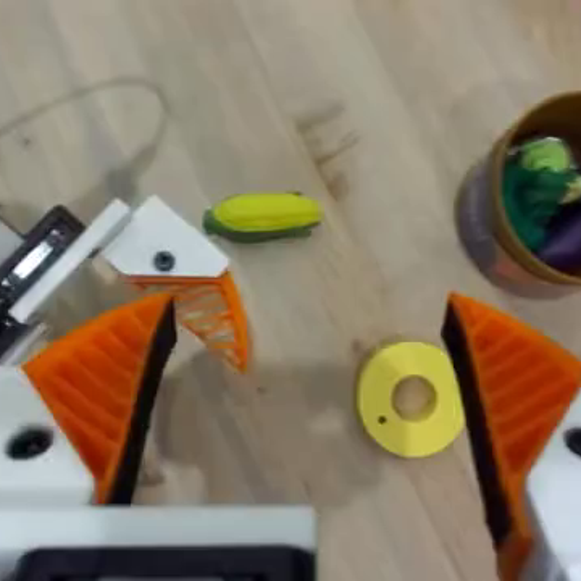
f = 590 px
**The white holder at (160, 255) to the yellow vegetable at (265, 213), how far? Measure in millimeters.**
164 millimeters

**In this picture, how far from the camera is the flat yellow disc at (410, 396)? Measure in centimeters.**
47.1 centimeters

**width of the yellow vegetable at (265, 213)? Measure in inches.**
1.4 inches

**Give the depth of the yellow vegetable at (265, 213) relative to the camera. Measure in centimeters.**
44.6 centimeters

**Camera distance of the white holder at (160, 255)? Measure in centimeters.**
29.2 centimeters

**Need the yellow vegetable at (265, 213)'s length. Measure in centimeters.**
9.2 centimeters

